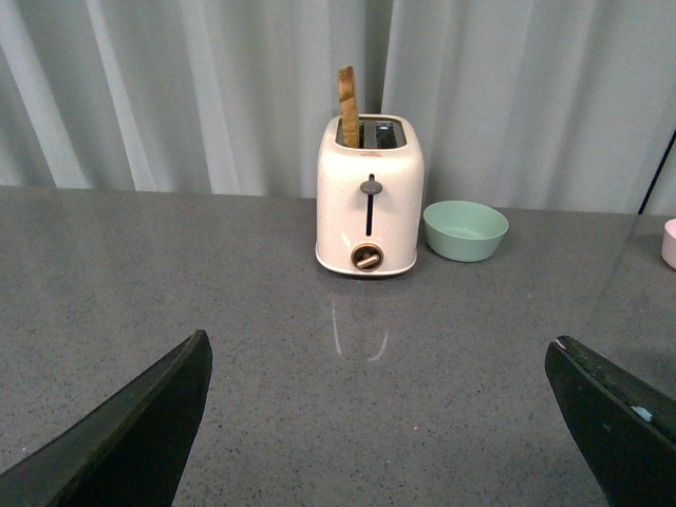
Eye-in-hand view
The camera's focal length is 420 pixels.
quick check: the spot at pixel 651,86 or the spot at pixel 151,448 closer to cam?
spot at pixel 151,448
Say the depth of the spot at pixel 611,435. I need it in millimeters. Number only.
79
Along the viewing direction, how far away is the spot at pixel 389,464? I need it in millimeters. Number only.
335
In three-dimensional space, how far apart are the spot at pixel 151,448 and the spot at pixel 151,399? I need it in millimeters. Number only.
9
Estimate how far the spot at pixel 389,464 lies from the spot at pixel 611,435 in the physical scene. I need it in millimeters. Number only.
287
What's the camera depth reading for the spot at pixel 151,399? I need it in millimeters. Number only.
75
Depth estimate for the spot at pixel 246,417, please. I need it in millimeters. Number only.
371
In three-dimensional space, how far apart are the spot at pixel 246,417 and the spot at pixel 651,86? I need it in millimeters. Number only.
724
